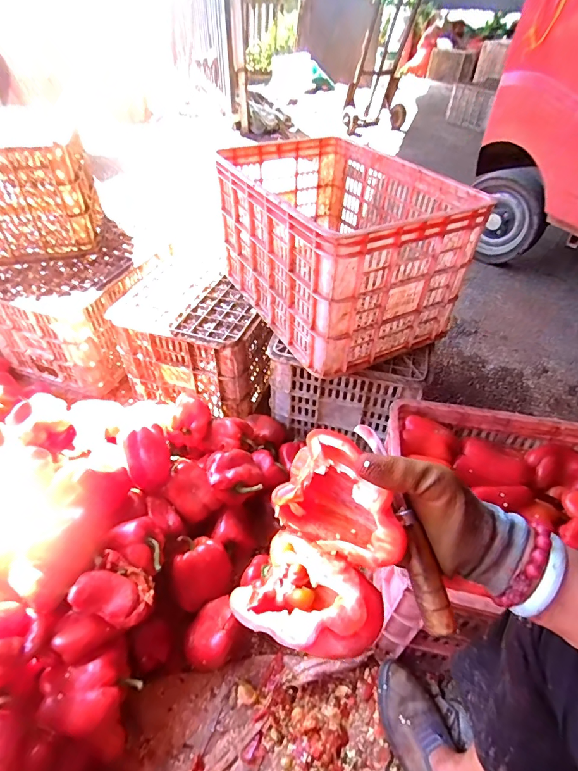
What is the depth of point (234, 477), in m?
0.763
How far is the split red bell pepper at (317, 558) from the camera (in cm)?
33.6
